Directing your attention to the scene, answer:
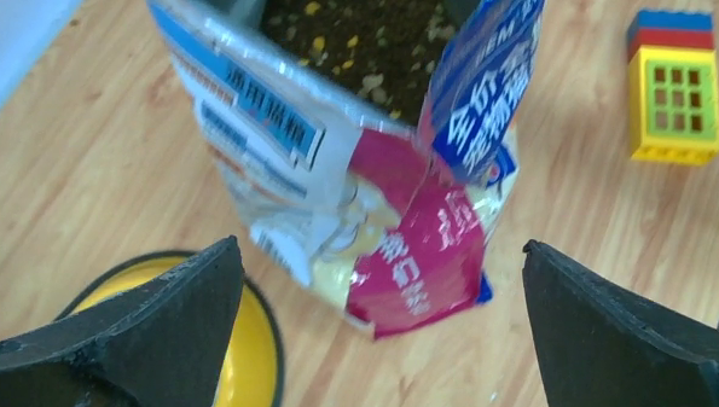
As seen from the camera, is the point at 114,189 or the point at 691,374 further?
the point at 114,189

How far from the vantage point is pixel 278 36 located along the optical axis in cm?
40.3

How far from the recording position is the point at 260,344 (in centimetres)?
43.5

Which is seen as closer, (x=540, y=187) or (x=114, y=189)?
(x=540, y=187)

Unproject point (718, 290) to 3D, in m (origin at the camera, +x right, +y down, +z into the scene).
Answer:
(0.292, 0.071, 0.408)

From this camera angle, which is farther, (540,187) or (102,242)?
(102,242)

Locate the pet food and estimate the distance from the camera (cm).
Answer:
[361,17], 39.7 cm

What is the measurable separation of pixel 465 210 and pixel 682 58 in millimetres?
295

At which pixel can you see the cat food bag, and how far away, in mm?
[349, 174], 226 mm

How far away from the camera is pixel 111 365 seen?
3.14 inches

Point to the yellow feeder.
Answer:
(239, 391)

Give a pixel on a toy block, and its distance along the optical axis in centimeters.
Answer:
(674, 91), 42.9 centimeters

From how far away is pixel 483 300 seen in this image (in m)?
0.428

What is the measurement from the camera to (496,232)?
1.466 ft

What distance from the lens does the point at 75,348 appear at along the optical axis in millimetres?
76

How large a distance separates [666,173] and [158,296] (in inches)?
18.17

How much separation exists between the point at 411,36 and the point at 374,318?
0.212 m

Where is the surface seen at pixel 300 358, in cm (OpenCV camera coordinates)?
(-4.9, 12.9, 44.1)

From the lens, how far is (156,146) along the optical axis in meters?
0.522

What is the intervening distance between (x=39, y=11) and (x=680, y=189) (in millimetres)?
675

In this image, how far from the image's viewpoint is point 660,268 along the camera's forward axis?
0.420 metres
